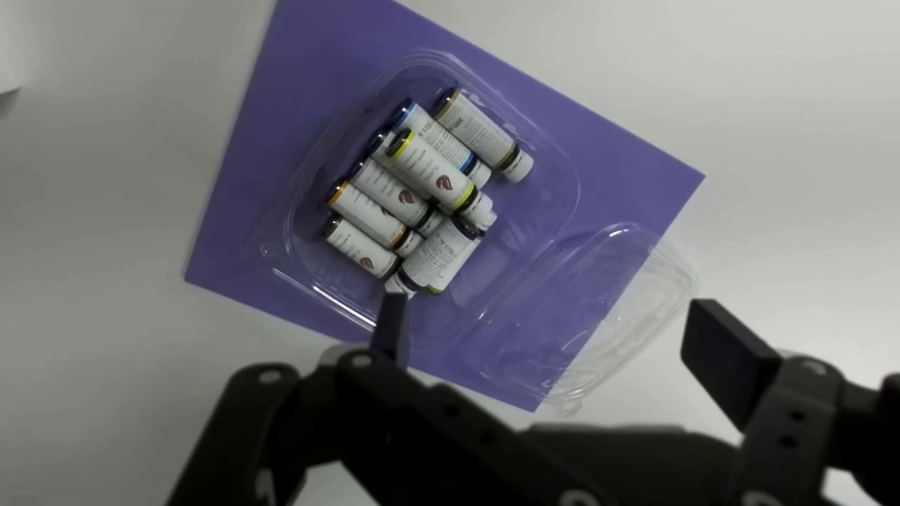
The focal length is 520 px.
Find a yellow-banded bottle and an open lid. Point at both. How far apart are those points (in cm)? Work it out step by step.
Yellow-banded bottle: pixel (432, 172), depth ≈ 33.6 cm
Open lid: pixel (647, 303), depth ≈ 44.9 cm
Gap in the image plane ≈ 20.6 cm
Depth gap = 44.9 - 33.6 = 11.3 cm
Total distance = sqrt(gap in the image plane^2 + depth gap^2) = sqrt(20.6^2 + 11.3^2) = 23.5 cm
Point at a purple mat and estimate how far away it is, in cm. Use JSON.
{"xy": [626, 161], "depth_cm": 39.1}
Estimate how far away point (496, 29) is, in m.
0.345
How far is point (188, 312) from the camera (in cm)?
42.3
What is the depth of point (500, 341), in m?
0.455
